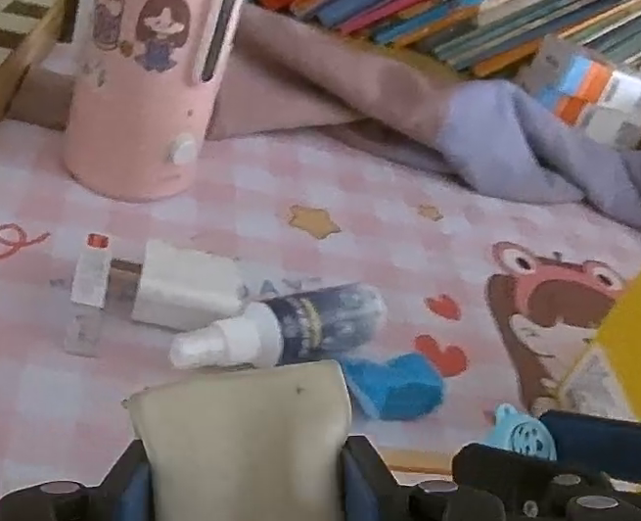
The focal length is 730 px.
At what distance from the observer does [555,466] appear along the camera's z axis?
183mm

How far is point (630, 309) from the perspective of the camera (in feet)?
1.220

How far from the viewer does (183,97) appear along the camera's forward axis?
39.3 cm

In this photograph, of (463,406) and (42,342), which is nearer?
(42,342)

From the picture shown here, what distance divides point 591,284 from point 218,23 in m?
0.355

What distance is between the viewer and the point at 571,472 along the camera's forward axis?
179 millimetres

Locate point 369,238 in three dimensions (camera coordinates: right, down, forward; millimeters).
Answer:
(33, -15, 486)

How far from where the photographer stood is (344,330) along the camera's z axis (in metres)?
0.364

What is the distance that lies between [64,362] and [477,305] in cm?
26.8

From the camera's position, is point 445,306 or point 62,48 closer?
point 445,306

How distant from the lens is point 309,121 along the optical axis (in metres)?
0.558

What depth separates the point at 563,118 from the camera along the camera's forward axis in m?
0.688

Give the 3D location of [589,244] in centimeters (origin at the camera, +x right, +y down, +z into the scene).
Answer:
(23.5, -1.5, 61.0)

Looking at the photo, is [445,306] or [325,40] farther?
[325,40]

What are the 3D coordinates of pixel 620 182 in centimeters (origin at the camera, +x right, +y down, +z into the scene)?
(29.6, -7.7, 67.5)

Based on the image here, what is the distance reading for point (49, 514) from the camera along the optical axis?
0.291 feet

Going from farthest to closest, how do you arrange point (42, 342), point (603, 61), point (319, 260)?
point (603, 61)
point (319, 260)
point (42, 342)

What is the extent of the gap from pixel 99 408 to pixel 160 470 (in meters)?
0.185

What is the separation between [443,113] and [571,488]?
0.430m

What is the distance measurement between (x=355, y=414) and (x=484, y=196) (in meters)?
0.300

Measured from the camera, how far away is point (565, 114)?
0.684 m

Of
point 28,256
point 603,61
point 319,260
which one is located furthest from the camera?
point 603,61

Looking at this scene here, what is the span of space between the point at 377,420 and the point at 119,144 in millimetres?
208
